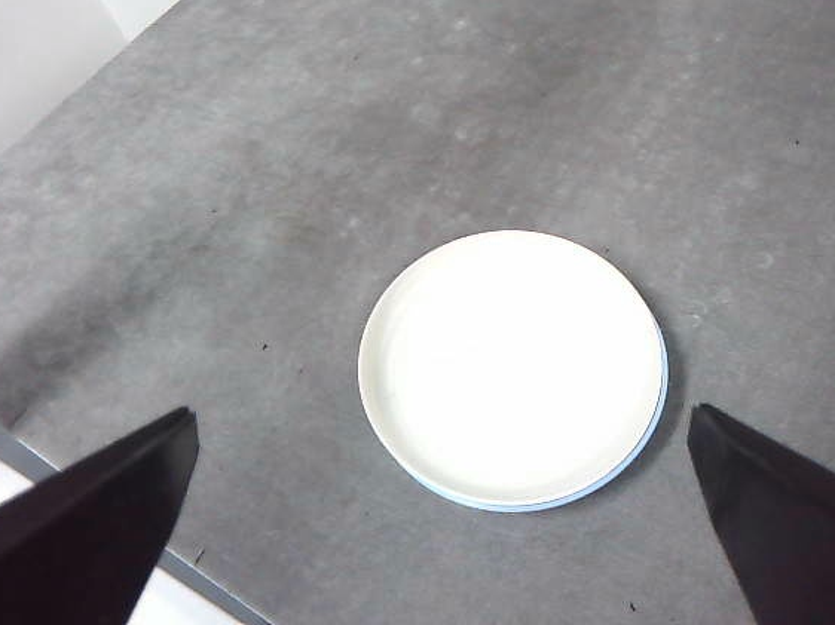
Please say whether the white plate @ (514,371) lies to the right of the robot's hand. Yep
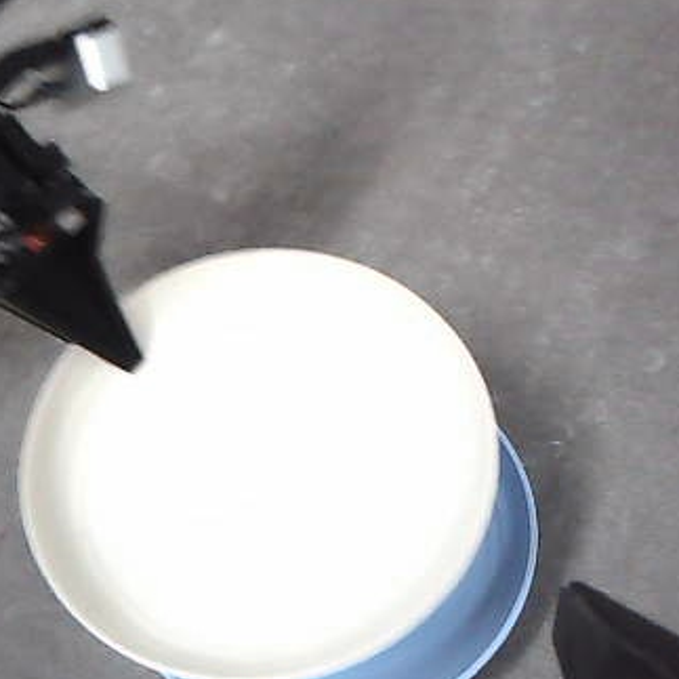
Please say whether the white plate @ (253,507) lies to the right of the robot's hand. Yep
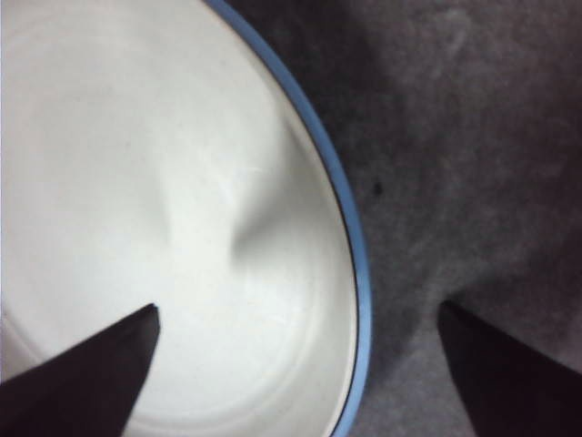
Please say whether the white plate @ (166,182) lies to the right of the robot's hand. Nope
